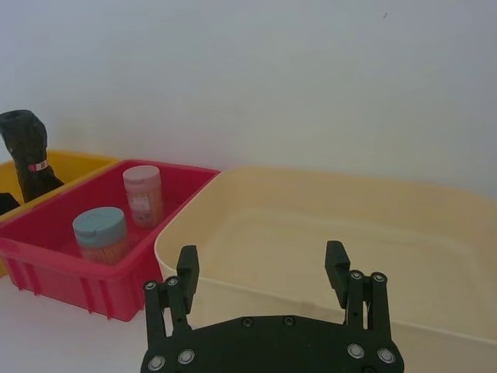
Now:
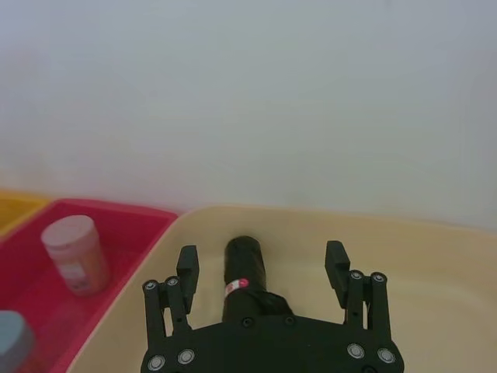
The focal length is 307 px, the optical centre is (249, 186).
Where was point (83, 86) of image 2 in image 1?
[159, 70]
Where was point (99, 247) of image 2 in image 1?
[160, 189]
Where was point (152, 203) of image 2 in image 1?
[198, 166]
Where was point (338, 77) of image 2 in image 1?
[348, 64]
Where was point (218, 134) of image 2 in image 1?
[257, 108]
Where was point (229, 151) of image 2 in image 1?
[264, 122]
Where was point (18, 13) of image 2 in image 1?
[122, 17]
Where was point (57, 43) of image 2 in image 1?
[146, 38]
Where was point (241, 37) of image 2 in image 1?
[280, 35]
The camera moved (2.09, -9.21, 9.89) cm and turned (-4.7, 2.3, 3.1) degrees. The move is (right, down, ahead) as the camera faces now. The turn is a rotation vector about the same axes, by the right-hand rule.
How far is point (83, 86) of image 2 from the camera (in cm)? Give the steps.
In image 1: (159, 70)
Lens distortion: small
Without the rotation = (159, 70) rotated by (4.7, -2.3, -3.1) degrees = (135, 44)
Shift in x = 135 − 83 = 52 px
Pixels from centre = 135 − 249 = -114 px
Depth = (focal length × move right − pixels from centre × move ahead) ÷ shift = (307 × 2.09 − (-114) × 9.89) ÷ 52 = (641.63 − (-1127.46)) ÷ 52 = 1769.09 ÷ 52 = 34.0 cm
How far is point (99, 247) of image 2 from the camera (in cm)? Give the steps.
In image 1: (160, 189)
Lens distortion: small
Without the rotation = (160, 189) rotated by (4.7, -2.3, -3.1) degrees = (146, 169)
Shift in y = 169 − 247 = -78 px
Pixels from centre = 169 − 186 = -17 px
Depth = (focal length × move down − pixels from centre × move ahead) ÷ shift = (307 × (-9.21) − (-17) × 9.89) ÷ (-78) = (-2827.47 − (-168.13)) ÷ (-78) = -2659.34 ÷ (-78) = 34.1 cm
